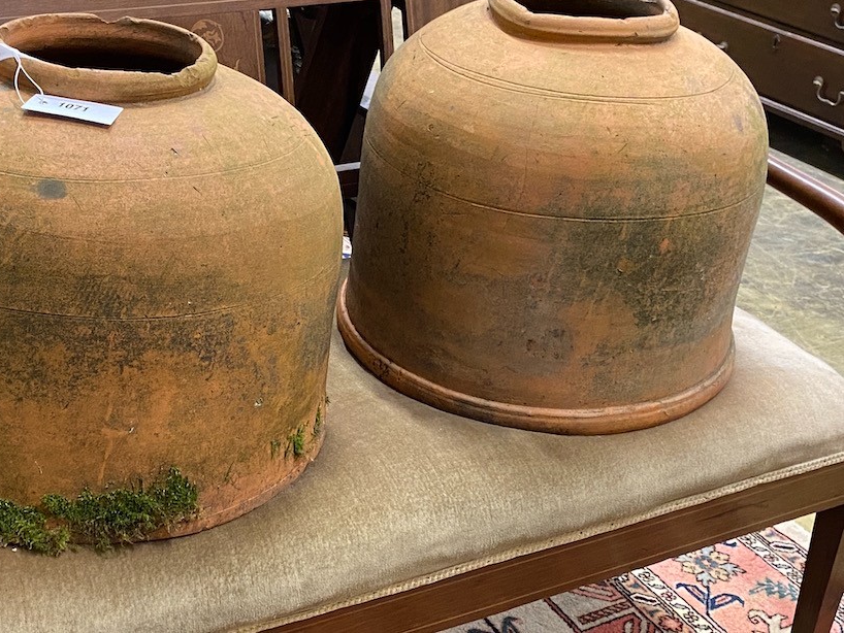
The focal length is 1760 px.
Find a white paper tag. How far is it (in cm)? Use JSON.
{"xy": [73, 108], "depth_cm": 137.6}
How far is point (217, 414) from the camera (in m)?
1.419
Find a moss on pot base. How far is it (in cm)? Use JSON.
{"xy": [87, 515], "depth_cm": 141.9}
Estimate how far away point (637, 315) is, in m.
1.575
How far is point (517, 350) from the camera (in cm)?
159.5
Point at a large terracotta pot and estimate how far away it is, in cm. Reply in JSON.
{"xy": [93, 276], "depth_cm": 133.2}
